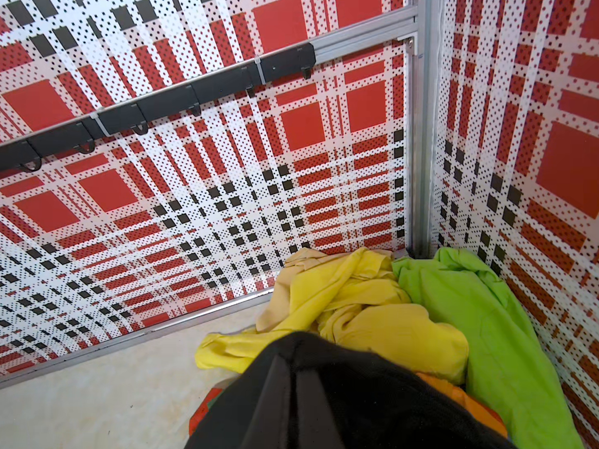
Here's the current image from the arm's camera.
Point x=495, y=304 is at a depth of 15.4 in.
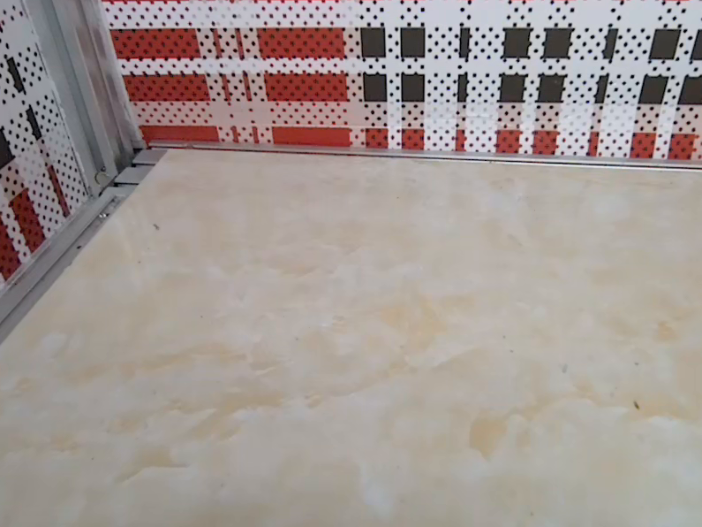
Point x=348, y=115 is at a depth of 19.6 in.
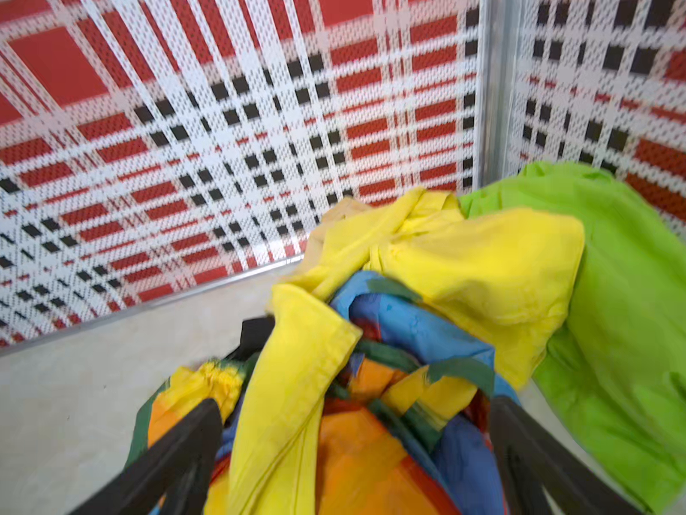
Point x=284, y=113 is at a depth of 17.2 in.
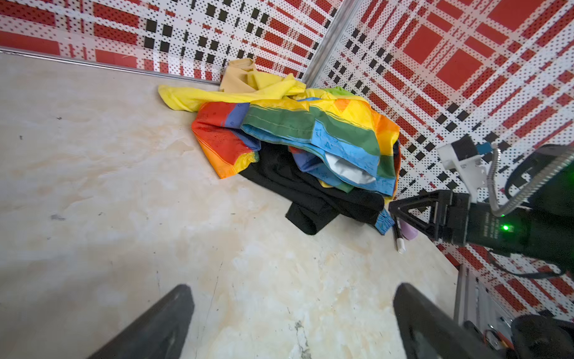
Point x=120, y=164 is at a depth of 11.2 in.
